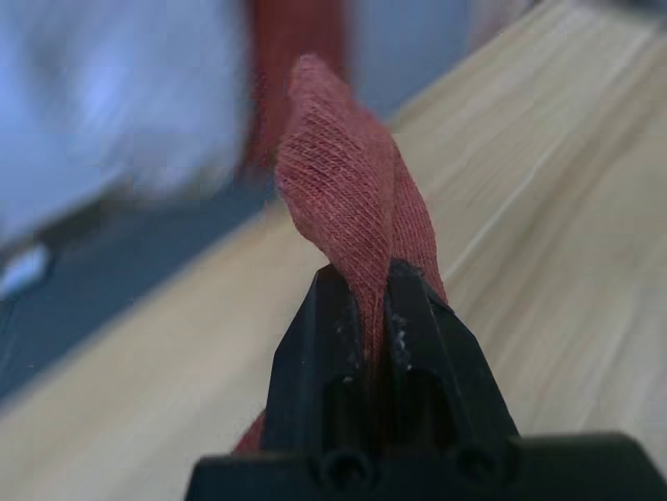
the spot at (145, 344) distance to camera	6 inches
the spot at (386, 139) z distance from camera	4 inches
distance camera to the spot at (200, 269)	7 inches
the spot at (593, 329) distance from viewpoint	7 inches
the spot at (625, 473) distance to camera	2 inches
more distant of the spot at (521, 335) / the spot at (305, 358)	the spot at (521, 335)
